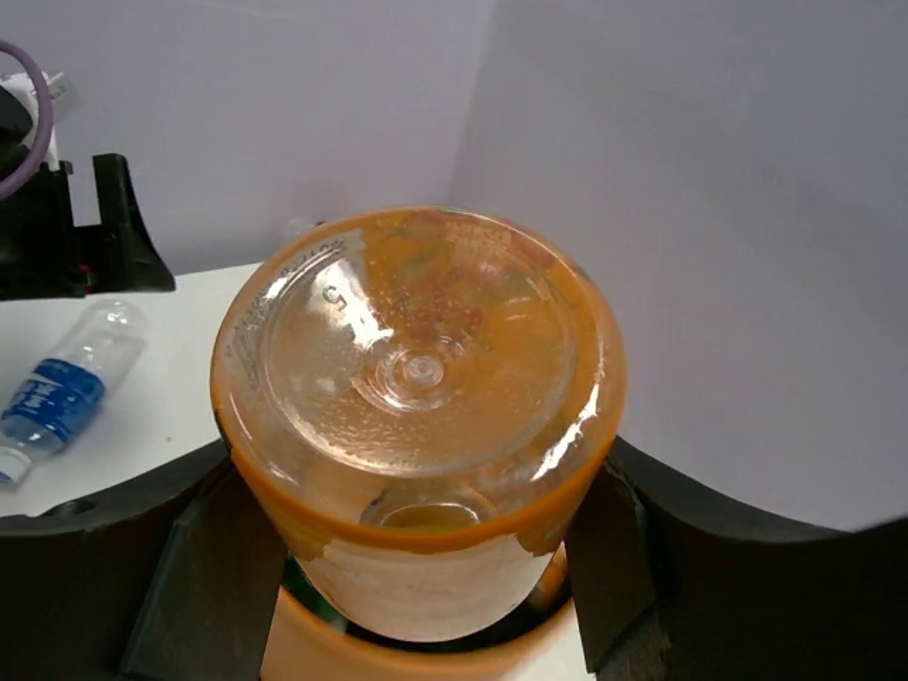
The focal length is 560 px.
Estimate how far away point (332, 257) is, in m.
0.101
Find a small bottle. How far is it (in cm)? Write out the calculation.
Location: (58, 397)
Endpoints: (34, 368), (92, 415)
Span in pixels = √((92 − 34)² + (415 − 368)²) = 75 px
True span ≈ 6.7 cm
Distance = focal length × true span ÷ span in pixels = 560 × 6.7 ÷ 75 = 50.0 cm
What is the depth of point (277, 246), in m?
0.814
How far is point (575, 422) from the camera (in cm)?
8.4
